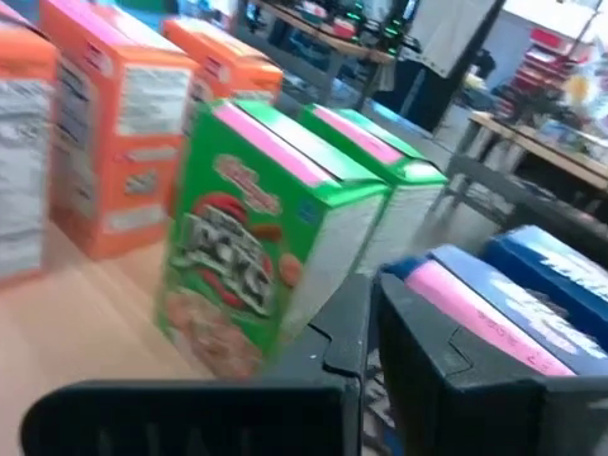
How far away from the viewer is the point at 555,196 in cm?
250.9

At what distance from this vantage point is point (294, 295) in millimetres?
152

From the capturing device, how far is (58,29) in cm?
20.7

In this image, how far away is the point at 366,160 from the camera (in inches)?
7.35

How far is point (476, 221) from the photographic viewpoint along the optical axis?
9.957 feet

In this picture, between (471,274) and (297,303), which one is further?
(297,303)

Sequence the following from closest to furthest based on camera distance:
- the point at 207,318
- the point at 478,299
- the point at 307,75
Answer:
the point at 478,299 < the point at 207,318 < the point at 307,75

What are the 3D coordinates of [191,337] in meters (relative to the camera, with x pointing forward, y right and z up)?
(0.202, -0.053, -0.052)

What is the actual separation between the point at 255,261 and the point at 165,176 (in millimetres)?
112

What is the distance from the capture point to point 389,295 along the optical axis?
0.089 m

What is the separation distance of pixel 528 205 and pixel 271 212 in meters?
2.672

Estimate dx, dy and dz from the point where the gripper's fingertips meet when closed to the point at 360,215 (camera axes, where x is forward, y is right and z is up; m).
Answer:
(0.047, 0.001, 0.022)

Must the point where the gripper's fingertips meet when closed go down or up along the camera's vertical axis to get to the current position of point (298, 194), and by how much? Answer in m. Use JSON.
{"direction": "up", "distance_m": 0.029}

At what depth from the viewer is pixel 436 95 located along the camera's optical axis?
158.36 inches

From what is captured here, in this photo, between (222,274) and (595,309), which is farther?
(222,274)

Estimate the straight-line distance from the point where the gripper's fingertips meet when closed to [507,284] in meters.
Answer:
0.039

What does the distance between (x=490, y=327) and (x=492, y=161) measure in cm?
300.8

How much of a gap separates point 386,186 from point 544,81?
13.423 feet

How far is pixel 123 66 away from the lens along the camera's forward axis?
0.189 m

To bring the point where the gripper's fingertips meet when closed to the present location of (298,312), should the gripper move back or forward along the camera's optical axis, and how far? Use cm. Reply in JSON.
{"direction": "forward", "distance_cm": 5.5}

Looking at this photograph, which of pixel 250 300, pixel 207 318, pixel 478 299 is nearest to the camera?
pixel 478 299

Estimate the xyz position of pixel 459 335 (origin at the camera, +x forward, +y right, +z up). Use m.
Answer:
(0.069, 0.027, -0.019)

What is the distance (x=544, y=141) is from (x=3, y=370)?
2.984 meters

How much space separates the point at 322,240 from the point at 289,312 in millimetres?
34

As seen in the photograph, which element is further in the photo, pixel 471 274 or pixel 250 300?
pixel 250 300

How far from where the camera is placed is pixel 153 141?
0.732 feet

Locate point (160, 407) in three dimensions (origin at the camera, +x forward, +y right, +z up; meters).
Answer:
(0.035, -0.012, -0.015)
